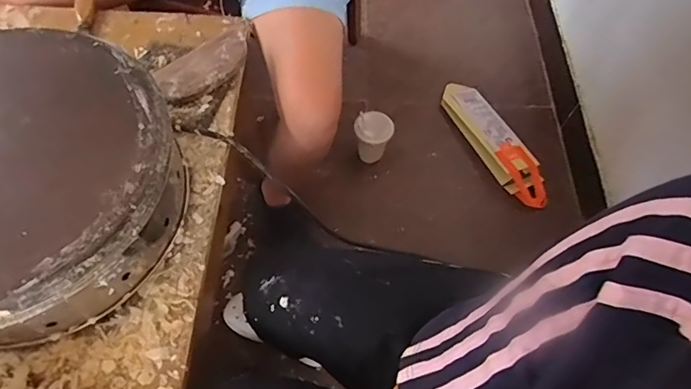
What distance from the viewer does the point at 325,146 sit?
837 millimetres

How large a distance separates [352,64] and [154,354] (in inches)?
41.37

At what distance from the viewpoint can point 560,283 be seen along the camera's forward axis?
0.23m

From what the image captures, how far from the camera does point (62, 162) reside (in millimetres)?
540

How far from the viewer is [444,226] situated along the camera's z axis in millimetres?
1239

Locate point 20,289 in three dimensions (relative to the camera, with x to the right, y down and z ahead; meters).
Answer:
(-0.316, 0.092, 0.477)

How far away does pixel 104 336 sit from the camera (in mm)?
594

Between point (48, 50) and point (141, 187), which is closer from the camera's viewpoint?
point (141, 187)

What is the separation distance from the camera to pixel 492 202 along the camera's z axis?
1275 millimetres

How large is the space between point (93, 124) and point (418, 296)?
417 millimetres

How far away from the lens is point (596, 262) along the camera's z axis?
21.6cm

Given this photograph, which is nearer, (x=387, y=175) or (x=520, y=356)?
(x=520, y=356)

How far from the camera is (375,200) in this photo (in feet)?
4.12

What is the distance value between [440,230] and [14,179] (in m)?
0.93

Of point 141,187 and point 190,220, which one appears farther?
point 190,220

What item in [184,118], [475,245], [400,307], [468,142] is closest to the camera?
[400,307]

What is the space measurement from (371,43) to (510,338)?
1352mm

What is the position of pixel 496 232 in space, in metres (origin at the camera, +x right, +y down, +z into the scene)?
(0.377, 0.094, 1.226)

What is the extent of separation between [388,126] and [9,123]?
0.80 metres

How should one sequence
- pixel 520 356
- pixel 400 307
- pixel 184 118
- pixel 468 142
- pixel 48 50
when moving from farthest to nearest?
pixel 468 142 → pixel 184 118 → pixel 48 50 → pixel 400 307 → pixel 520 356

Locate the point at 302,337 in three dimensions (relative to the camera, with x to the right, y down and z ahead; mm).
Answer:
(-50, 167, 571)

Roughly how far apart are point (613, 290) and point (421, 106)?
1.26 metres

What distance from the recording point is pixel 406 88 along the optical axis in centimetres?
141.9
